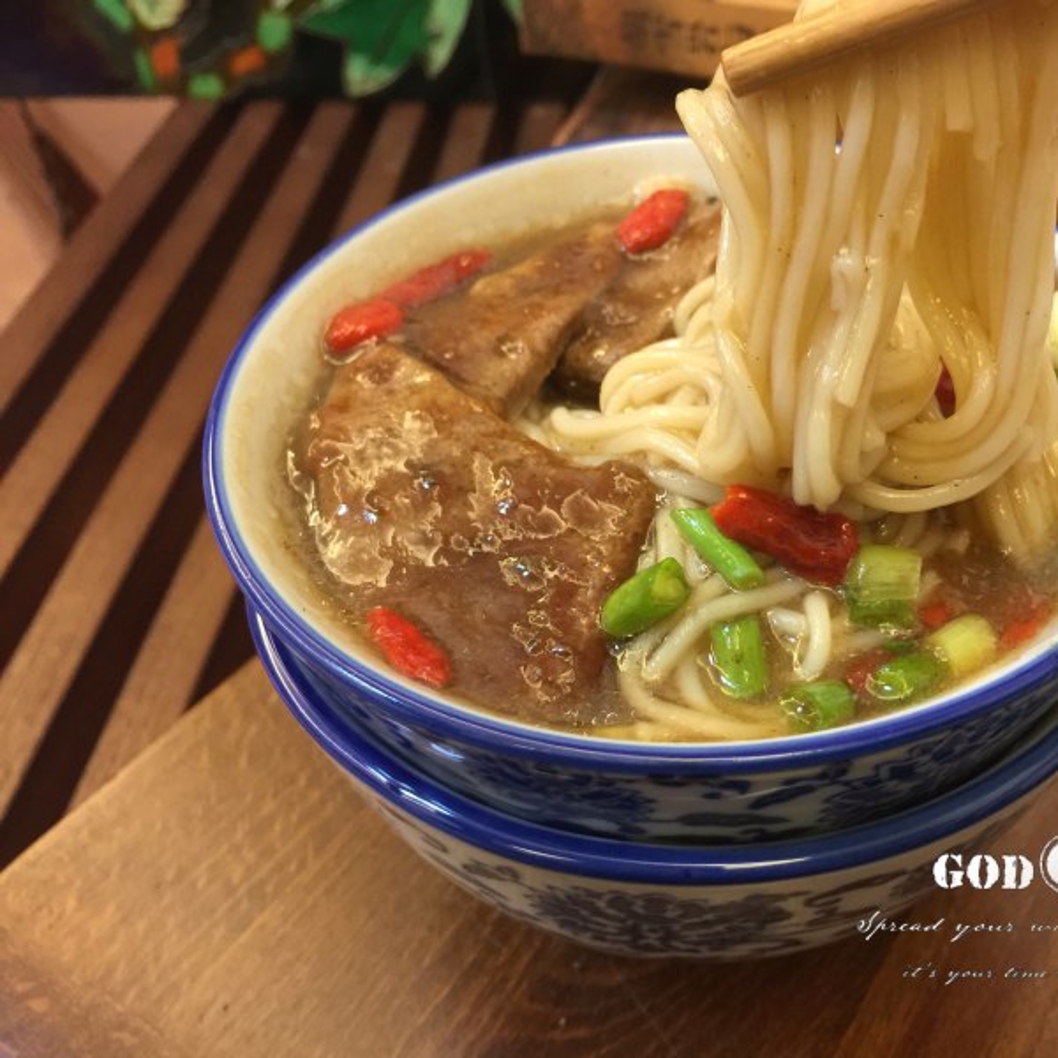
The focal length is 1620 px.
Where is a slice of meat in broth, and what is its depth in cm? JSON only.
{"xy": [471, 533], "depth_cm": 27.3}
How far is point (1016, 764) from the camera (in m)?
0.241
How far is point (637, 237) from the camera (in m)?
0.333
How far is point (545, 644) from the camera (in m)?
0.258
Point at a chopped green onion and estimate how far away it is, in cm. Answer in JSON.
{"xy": [718, 549], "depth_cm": 26.3}
